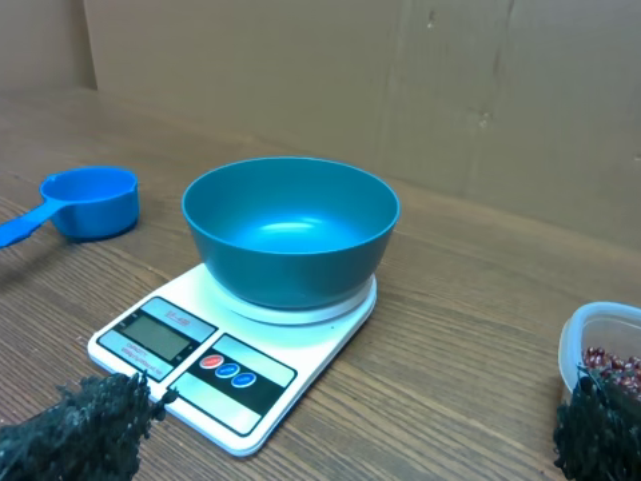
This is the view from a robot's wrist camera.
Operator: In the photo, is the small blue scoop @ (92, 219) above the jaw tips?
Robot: yes
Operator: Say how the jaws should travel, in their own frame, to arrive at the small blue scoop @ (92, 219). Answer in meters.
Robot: 0.267 metres left; 0.089 metres down; 0.321 metres forward
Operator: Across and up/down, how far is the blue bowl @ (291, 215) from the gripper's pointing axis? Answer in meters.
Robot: 0.069 metres left; 0.083 metres down
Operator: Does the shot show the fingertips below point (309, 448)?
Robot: no
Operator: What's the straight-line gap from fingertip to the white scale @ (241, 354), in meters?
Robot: approximately 0.231 metres
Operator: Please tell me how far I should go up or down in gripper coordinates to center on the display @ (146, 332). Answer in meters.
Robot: 0.122 metres down
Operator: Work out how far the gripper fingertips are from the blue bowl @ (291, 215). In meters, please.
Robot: approximately 0.337 metres
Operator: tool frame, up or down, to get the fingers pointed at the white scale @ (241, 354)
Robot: down
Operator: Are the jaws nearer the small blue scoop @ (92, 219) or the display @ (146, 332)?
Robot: the display
